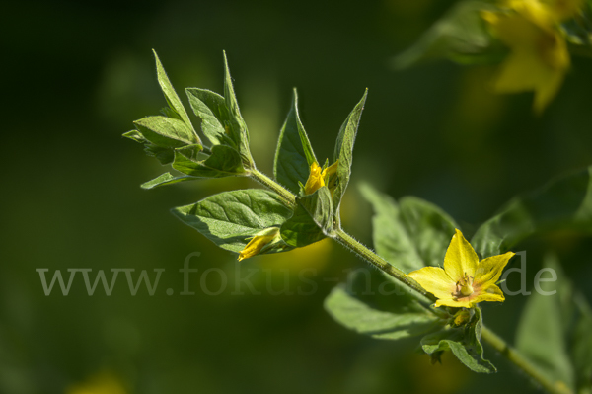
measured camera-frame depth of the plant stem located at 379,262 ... 24.9 cm
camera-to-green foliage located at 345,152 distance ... 24.6 cm
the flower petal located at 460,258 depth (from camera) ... 25.6 cm
